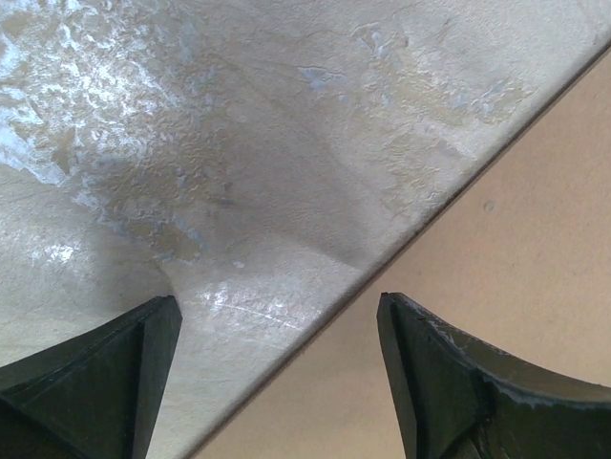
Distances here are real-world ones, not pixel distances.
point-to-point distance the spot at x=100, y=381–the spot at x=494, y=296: 17 cm
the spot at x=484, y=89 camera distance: 15 cm
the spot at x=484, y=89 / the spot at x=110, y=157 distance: 13 cm
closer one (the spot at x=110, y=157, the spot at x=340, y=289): the spot at x=110, y=157
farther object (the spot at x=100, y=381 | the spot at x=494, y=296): the spot at x=494, y=296
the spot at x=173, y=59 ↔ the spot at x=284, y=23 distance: 4 cm
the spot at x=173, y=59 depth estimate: 12 cm
